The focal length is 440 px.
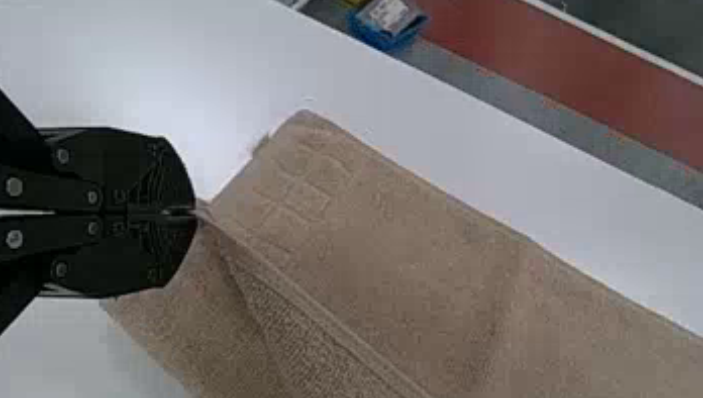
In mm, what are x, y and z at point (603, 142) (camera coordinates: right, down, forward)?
(1090, -245, 1919)

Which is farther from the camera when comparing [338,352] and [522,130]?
[522,130]

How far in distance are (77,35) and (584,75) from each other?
2396 mm

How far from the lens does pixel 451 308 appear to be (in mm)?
300

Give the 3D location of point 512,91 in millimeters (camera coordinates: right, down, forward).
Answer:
(712, -475, 1969)

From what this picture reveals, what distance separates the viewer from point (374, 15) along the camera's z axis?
187.6 centimetres

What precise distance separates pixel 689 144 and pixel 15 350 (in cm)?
263.0

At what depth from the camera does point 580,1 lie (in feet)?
9.196

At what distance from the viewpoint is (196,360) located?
24.9 centimetres

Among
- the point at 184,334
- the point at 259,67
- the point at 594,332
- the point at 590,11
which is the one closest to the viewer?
the point at 184,334

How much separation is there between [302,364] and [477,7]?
250.3cm

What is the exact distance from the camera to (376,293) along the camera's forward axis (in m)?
0.293

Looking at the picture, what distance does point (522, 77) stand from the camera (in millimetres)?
2060

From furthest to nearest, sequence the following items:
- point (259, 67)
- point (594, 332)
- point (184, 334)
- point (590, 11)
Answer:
point (590, 11)
point (259, 67)
point (594, 332)
point (184, 334)

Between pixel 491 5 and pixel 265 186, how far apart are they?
8.217 ft

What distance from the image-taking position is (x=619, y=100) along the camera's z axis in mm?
2186

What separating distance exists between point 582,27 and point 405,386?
9.492 feet

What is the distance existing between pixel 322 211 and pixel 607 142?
198.6cm

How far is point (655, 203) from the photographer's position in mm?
429

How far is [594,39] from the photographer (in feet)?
8.309

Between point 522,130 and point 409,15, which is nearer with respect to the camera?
point 522,130

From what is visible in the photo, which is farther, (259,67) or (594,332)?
(259,67)

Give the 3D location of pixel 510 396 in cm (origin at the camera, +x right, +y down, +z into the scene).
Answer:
(9.9, 12.4, 27.1)
